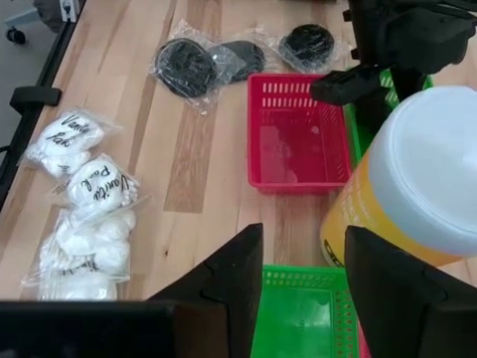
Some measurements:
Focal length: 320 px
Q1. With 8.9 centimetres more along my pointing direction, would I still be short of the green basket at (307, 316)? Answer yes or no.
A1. yes

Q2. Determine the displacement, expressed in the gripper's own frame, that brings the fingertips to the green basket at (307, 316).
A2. Move 2.5 centimetres right, 20.2 centimetres down and 17.5 centimetres forward.

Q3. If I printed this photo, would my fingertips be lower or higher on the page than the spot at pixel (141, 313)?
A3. The fingertips are higher in the photo.

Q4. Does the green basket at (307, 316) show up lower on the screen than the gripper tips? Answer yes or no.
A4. Yes.

